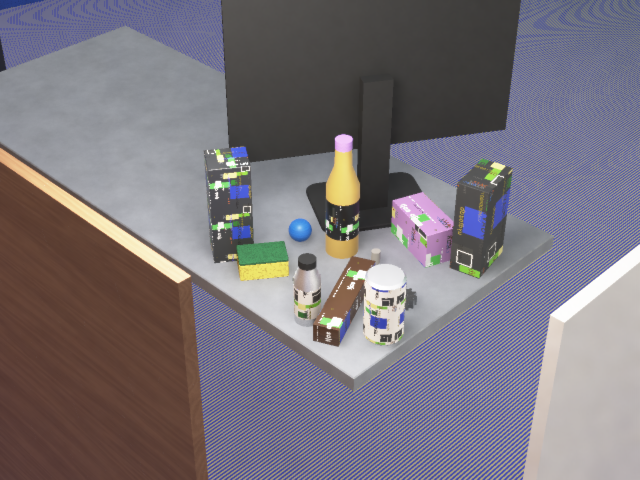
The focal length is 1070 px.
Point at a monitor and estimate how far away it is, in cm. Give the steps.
Position in the image: (364, 82)
Edge pixels: (227, 116), (506, 116)
Apparent span = 506 - 227 = 279 px
Actual span ~ 53.5 cm
Distance from the camera = focal length * actual span / apparent span = 1070 * 53.5 / 279 = 205.2 cm
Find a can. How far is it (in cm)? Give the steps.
Position in the image: (384, 304)
Edge pixels: (381, 344), (386, 264)
Apparent span = sqrt((386 - 381)**2 + (344 - 264)**2) = 80 px
Actual span ~ 13.1 cm
Distance from the camera = focal length * actual span / apparent span = 1070 * 13.1 / 80 = 175.2 cm
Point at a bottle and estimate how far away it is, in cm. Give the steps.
Position in the image: (307, 290)
Edge pixels: (294, 290), (320, 290)
Apparent span = 320 - 294 = 26 px
Actual span ~ 4.2 cm
Distance from the camera = focal length * actual span / apparent span = 1070 * 4.2 / 26 = 172.8 cm
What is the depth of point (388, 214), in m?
2.017
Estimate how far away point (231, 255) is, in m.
1.904
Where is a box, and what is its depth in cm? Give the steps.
Position in the image: (342, 303)
Edge pixels: (330, 293), (358, 308)
Apparent span = sqrt((358 - 330)**2 + (308 - 293)**2) = 32 px
Actual span ~ 5.4 cm
Distance from the camera = focal length * actual span / apparent span = 1070 * 5.4 / 32 = 180.6 cm
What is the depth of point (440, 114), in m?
1.980
